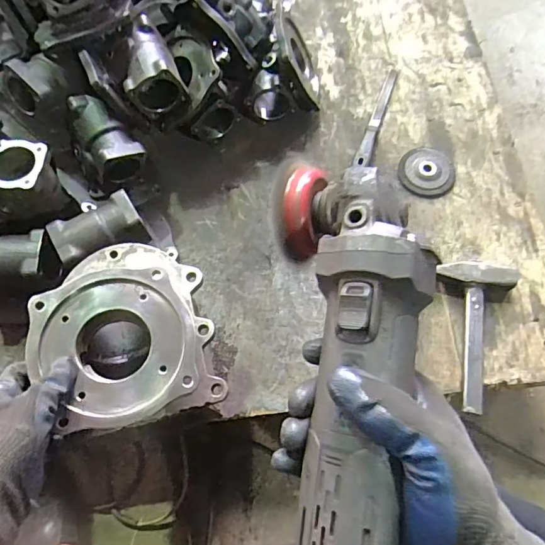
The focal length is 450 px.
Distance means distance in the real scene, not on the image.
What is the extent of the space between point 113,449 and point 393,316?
0.648 metres

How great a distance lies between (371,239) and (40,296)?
1.138 feet

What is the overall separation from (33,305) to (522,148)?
1.029 metres

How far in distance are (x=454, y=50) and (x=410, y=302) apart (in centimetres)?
84.8

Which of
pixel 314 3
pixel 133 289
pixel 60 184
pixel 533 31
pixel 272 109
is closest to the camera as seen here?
pixel 133 289

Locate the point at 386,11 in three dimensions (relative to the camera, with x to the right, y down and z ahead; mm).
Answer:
(243, -558, 966)

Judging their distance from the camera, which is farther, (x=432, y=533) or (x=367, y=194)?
(x=367, y=194)

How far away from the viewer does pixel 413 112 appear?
2.815 feet

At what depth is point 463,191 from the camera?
0.789m

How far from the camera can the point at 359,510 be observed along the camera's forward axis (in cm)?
24.4

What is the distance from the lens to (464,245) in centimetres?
75.3

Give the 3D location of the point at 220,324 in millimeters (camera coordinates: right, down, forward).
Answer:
(-81, 81, 702)

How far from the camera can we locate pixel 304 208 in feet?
1.010

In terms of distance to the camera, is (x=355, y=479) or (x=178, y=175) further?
(x=178, y=175)

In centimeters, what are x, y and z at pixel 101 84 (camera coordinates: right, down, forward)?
(-25.0, -27.5, 66.2)

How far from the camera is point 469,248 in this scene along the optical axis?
75.0cm

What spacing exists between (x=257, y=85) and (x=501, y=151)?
45.6 centimetres

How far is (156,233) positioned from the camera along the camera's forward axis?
0.747 metres

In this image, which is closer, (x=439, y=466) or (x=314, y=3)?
(x=439, y=466)

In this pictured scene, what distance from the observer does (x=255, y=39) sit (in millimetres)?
764

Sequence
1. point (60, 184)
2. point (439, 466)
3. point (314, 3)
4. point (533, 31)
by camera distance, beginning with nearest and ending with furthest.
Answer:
point (439, 466) → point (60, 184) → point (314, 3) → point (533, 31)

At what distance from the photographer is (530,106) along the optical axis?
1.057 m

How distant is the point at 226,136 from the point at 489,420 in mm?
690
